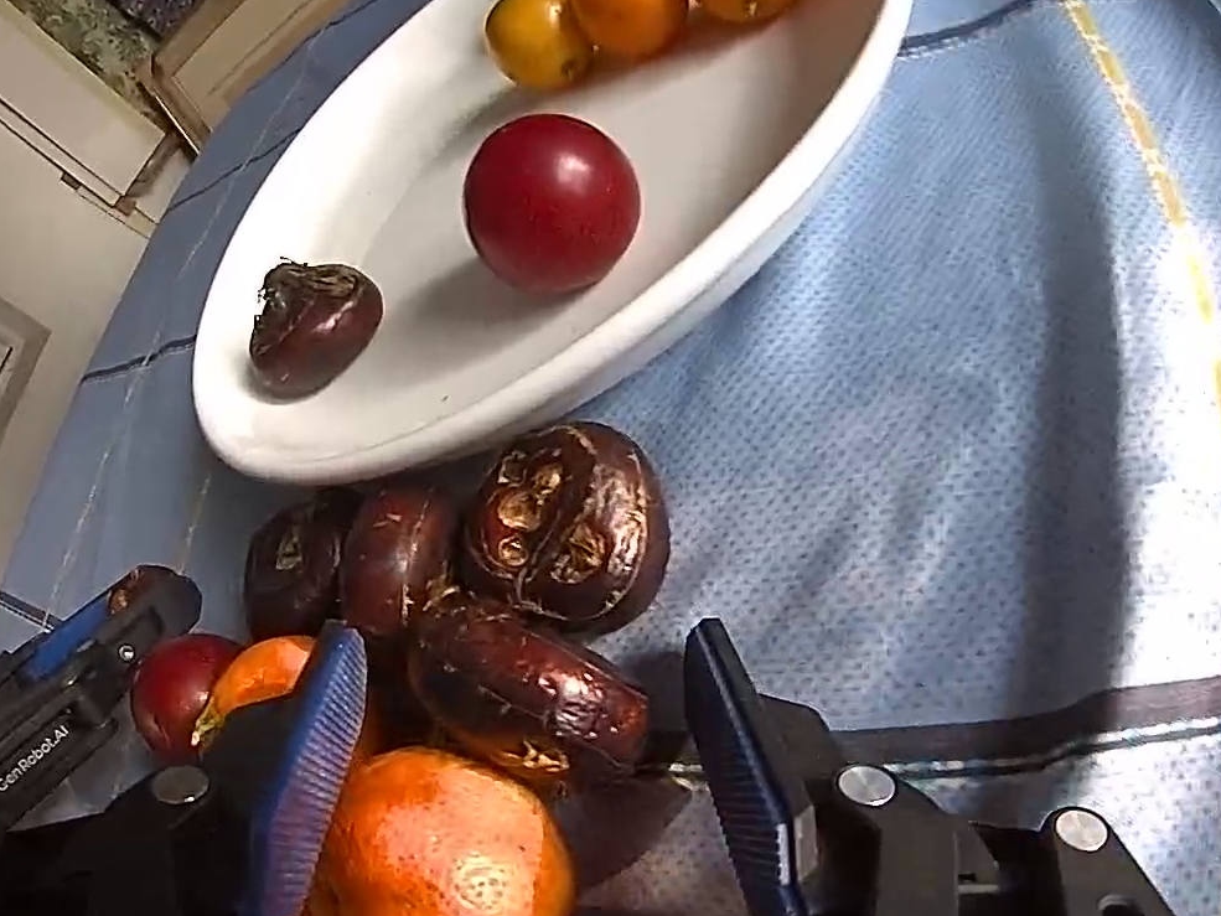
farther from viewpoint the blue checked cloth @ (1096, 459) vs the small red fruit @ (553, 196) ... The small red fruit.
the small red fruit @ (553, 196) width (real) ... 0.039 metres.
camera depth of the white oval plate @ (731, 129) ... 0.177 metres.
